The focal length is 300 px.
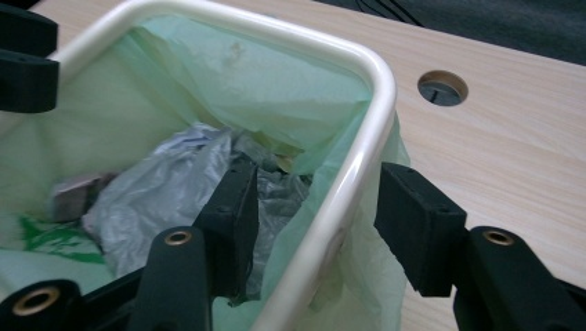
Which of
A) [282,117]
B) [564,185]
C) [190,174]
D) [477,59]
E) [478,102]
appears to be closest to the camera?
[282,117]

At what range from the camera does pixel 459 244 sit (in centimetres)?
7.0

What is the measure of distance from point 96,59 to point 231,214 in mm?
144

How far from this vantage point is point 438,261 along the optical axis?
72mm

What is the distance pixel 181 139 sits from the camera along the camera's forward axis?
20.8cm

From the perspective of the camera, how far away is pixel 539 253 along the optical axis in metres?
0.226

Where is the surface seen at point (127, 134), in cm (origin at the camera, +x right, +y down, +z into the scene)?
(-10.3, -1.9, 18.7)

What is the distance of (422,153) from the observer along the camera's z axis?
10.74 inches

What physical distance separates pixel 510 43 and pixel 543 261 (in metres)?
1.326

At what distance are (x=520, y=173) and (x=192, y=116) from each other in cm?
27.4

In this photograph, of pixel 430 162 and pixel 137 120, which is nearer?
pixel 137 120

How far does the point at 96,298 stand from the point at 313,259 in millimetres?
57

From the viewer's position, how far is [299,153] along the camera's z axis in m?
0.176

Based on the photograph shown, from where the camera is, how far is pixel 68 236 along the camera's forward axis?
0.481 ft

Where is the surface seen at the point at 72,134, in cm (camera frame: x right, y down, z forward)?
(-11.9, -1.7, 16.1)

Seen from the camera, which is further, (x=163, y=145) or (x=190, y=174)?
(x=163, y=145)

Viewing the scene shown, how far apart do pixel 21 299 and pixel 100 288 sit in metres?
0.013

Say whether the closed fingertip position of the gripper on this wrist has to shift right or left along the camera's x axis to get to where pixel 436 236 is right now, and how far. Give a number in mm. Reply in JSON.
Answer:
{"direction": "right", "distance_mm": 25}

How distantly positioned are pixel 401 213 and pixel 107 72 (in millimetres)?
169

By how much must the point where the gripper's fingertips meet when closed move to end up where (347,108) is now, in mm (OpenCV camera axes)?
(15, -31, 16)

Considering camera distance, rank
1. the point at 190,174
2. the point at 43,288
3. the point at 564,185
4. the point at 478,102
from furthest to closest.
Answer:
the point at 478,102 → the point at 564,185 → the point at 190,174 → the point at 43,288

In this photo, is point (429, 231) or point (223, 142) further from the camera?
point (223, 142)

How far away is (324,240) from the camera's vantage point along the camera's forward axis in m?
0.096

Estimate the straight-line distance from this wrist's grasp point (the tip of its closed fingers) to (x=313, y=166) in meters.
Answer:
0.060

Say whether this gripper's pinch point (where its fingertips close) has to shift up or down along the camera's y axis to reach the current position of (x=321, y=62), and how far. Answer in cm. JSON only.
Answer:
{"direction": "up", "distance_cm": 5.3}

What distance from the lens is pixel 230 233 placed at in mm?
69

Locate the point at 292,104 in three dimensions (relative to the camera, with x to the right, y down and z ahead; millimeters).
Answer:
(0, -28, 138)
